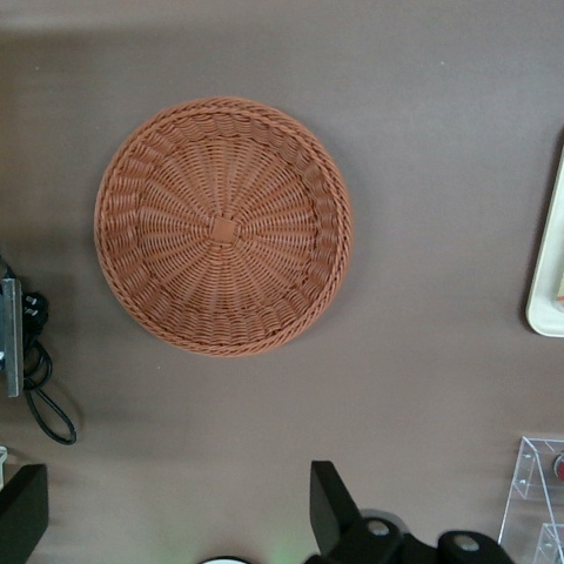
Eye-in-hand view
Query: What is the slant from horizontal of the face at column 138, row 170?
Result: about 55°
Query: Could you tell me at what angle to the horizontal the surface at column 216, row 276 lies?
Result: about 2°
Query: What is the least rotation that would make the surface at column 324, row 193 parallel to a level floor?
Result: about 62°
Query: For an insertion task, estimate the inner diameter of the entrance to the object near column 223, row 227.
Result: about 0.274 meters
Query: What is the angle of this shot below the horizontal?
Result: about 75°
